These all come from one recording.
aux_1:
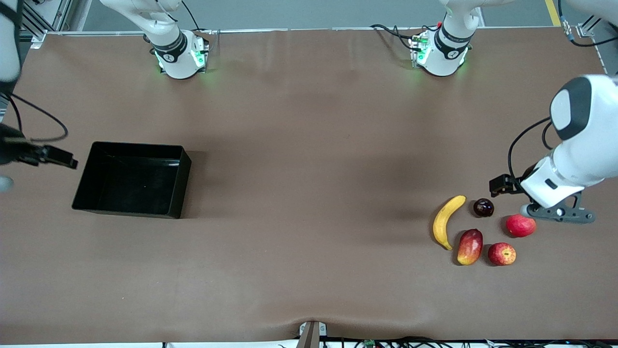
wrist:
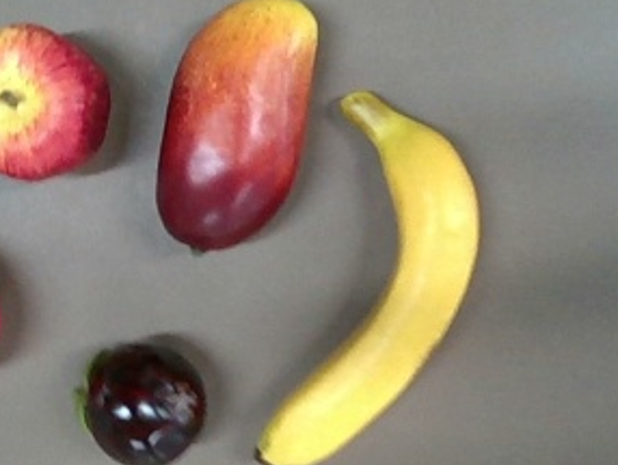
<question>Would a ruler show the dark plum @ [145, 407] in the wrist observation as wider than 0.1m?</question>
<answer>No.</answer>
